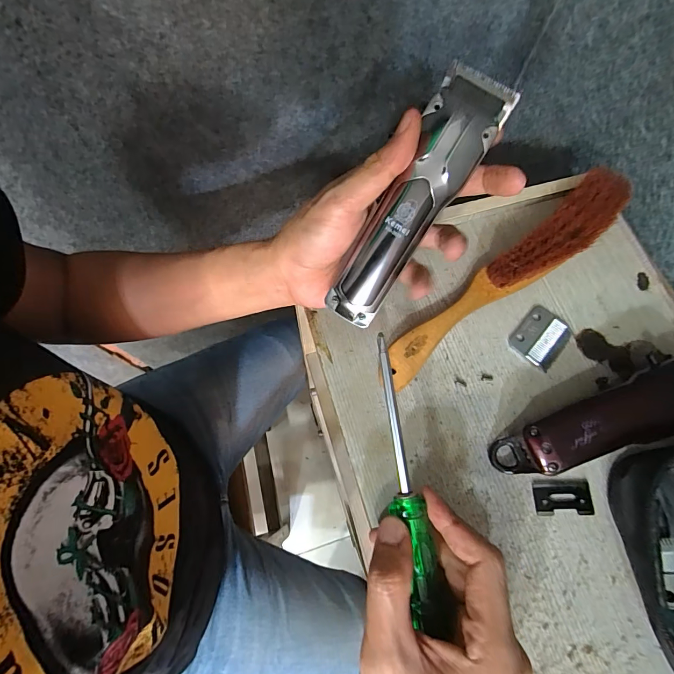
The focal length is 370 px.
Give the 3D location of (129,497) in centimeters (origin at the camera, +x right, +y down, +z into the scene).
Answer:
(-17.4, 13.5, 31.4)

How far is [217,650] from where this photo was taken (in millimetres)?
480

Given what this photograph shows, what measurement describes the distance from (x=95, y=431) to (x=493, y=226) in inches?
14.81

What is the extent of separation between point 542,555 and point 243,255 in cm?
30.0

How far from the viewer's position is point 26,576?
21.1cm

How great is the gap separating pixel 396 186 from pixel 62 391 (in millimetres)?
267

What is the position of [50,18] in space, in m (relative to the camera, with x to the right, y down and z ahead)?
(-0.239, -0.265, 0.311)

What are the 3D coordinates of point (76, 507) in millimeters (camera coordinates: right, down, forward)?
(-181, 118, 260)

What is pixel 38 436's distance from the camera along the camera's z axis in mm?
230

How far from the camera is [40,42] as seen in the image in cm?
32.2

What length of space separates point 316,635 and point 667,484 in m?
0.501

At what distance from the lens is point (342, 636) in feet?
1.825

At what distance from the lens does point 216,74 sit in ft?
1.284

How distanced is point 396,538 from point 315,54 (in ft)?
1.522

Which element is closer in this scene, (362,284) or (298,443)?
(362,284)

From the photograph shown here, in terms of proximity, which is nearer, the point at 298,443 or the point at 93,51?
the point at 93,51

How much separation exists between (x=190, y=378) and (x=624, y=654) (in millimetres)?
565

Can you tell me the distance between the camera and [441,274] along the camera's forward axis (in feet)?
1.066

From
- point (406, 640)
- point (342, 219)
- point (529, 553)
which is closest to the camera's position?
point (406, 640)

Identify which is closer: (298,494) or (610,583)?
(610,583)

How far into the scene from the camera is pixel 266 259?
269 mm

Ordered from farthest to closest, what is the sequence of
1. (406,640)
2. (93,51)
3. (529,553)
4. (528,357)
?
(93,51) > (528,357) > (529,553) > (406,640)

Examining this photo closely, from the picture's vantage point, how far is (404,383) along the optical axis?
0.919 ft
